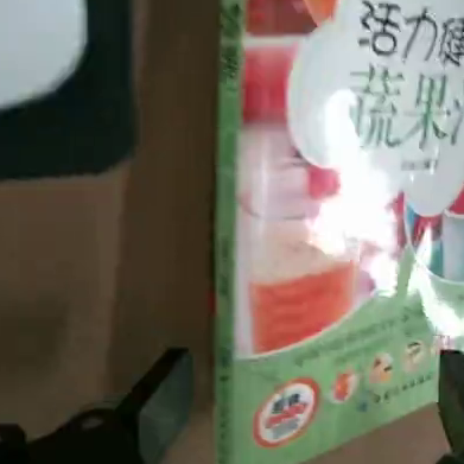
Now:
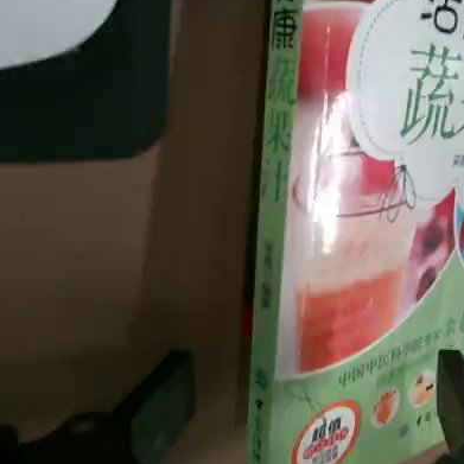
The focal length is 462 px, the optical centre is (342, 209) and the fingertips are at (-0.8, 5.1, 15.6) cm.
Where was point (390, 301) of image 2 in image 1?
[343, 291]
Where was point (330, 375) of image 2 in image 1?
[286, 356]
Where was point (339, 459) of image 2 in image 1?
[300, 430]
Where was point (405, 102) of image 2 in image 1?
[346, 118]
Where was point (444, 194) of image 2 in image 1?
[392, 196]
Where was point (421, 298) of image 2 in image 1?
[375, 289]
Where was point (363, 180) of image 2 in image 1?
[308, 188]
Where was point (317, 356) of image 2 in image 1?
[272, 339]
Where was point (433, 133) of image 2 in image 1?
[377, 143]
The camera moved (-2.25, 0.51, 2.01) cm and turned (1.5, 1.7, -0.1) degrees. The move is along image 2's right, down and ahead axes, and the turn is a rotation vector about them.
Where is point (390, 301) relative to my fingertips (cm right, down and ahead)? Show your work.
Match in image 1: (343, 291)
Lens distortion: small
Corrected for the turn = (343, 291) rotated by (-1.5, -1.7, 0.1) degrees = (329, 304)
Disparity in x = 329 - 390 = -61 px
Pixels from centre = 329 - 342 = -13 px
Depth = (focal length × move right - pixels from centre × move ahead) / disparity = (462 × (-2.25) - (-13) × 2.01) / (-61) = (-1039.5 - (-26.13)) / (-61) = -1013.37 / (-61) = 16.6 cm
Right of the camera = (x - centre x) × depth / focal length = (390 - 342) × 16.6 / 462 = 1.7 cm
Down from the camera = (y - centre y) × depth / focal length = (301 - 209) × 16.6 / 462 = 3.3 cm
From the fingertips = (right, down, depth) - fingertips = (1.7, 3.3, 16.6) - (-0.8, 5.1, 15.6) = (2.5, -1.8, 1.0) cm
Between the fingers? maybe
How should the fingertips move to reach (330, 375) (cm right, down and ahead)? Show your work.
Match in image 1: (286, 356)
Lens distortion: small
Corrected for the turn = (286, 356) rotated by (-1.5, -1.7, 0.1) degrees = (271, 370)
Disparity in x = 271 - 330 = -59 px
Pixels from centre = 271 - 342 = -71 px
Depth = (focal length × move right - pixels from centre × move ahead) / disparity = (462 × (-2.25) - (-71) × 2.01) / (-59) = (-1039.5 - (-142.71)) / (-59) = -896.79 / (-59) = 15.2 cm
Right of the camera = (x - centre x) × depth / focal length = (330 - 342) × 15.2 / 462 = -0.4 cm
Down from the camera = (y - centre y) × depth / focal length = (375 - 209) × 15.2 / 462 = 5.5 cm
From the fingertips = (right, down, depth) - fingertips = (-0.4, 5.5, 15.2) - (-0.8, 5.1, 15.6) = (0.4, 0.4, -0.4) cm
Between the fingers? yes
